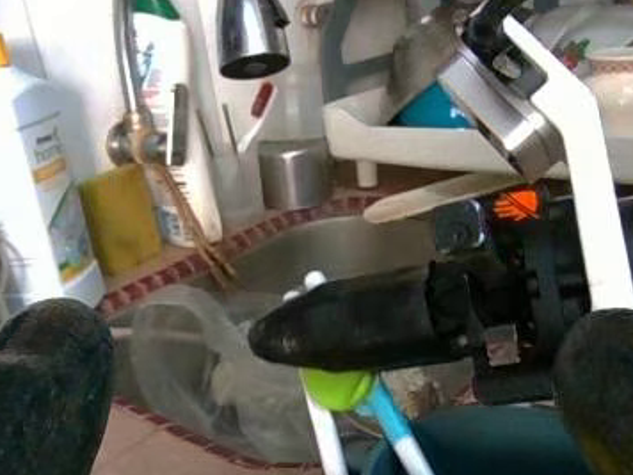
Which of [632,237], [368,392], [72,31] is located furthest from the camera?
[72,31]

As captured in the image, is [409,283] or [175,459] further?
[175,459]

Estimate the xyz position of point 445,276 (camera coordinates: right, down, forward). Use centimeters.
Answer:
(3.6, 1.1, 20.3)

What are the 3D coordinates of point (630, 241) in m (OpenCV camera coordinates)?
(0.081, 0.001, 0.188)

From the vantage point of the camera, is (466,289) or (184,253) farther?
(184,253)

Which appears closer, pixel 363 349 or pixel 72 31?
pixel 363 349

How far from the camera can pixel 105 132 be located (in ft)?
2.230

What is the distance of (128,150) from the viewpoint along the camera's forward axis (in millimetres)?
675

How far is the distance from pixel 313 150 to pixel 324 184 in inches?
1.63

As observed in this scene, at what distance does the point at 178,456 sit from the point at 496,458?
0.687 ft

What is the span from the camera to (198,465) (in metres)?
0.379

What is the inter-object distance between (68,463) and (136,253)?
61.6 centimetres

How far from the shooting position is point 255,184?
76.2 cm

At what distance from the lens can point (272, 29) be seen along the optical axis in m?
0.506

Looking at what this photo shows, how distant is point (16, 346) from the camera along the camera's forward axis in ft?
0.264

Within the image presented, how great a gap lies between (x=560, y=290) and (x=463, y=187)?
0.564 m

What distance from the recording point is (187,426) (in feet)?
1.385

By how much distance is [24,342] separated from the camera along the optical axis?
82 millimetres

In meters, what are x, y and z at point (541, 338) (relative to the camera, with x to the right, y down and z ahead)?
(0.060, 0.027, 0.191)

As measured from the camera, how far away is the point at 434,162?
28.82 inches

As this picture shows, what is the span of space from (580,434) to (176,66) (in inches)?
24.12

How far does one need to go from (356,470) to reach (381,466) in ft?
0.074

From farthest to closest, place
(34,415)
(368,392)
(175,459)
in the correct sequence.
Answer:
(175,459)
(368,392)
(34,415)
